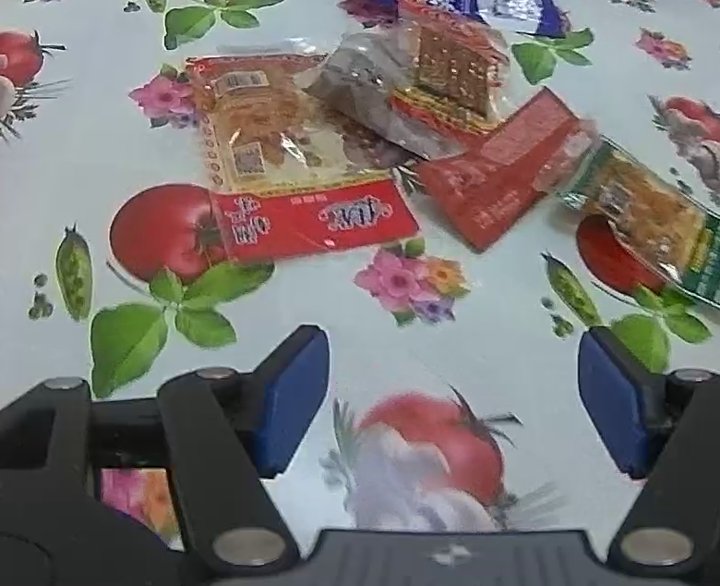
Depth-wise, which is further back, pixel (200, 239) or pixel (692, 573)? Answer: pixel (200, 239)
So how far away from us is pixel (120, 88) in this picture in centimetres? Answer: 39.7
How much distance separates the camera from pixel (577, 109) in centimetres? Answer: 46.1
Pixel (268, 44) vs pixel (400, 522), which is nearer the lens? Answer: pixel (400, 522)
